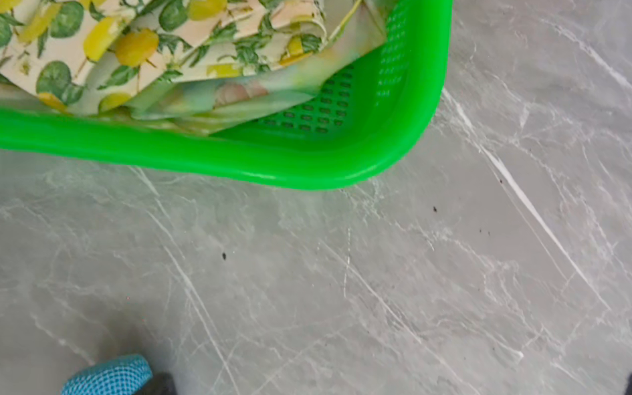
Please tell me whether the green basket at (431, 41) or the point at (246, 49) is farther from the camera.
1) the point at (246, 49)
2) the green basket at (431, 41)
1
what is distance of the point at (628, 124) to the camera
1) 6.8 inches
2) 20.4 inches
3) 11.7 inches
3
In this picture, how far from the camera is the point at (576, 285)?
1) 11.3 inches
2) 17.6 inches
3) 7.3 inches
1
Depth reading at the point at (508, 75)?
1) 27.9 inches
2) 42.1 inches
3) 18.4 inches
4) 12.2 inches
4
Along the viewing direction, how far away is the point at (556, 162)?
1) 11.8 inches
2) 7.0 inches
1
